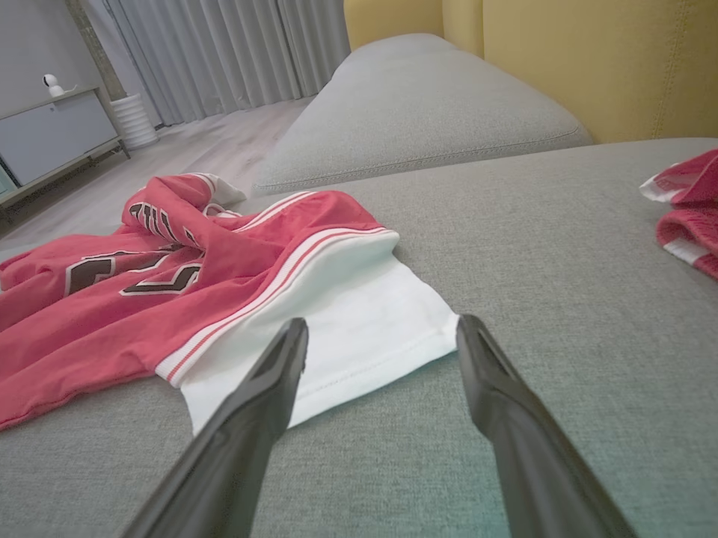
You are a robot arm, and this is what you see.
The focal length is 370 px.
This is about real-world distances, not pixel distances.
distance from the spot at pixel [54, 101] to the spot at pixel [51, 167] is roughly 40 cm
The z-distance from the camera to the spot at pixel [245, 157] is 214 cm.
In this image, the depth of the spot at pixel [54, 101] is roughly 224 cm.
